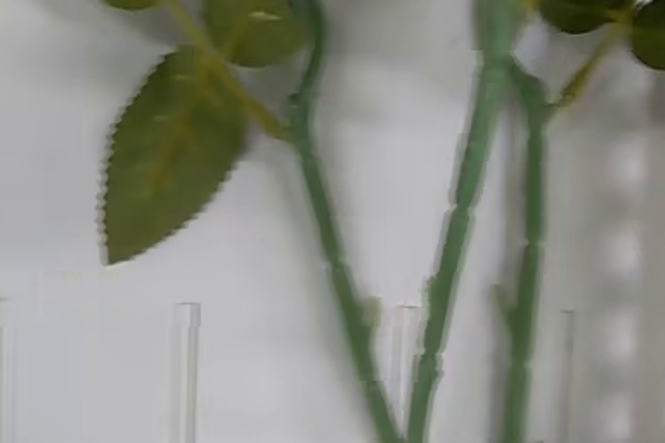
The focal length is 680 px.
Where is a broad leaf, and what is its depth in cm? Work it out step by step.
Pixel: (182, 137)
Endpoints: (107, 243), (217, 84)
Size in the image = sqrt((217 - 107)**2 + (243 - 84)**2) = 193 px
Actual size ~ 5.0 cm
Depth = focal length * actual size / size in the image = 680 * 5.0 / 193 = 17.6 cm
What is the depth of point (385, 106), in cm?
18.9
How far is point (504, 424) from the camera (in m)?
0.195
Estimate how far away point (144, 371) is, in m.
0.180
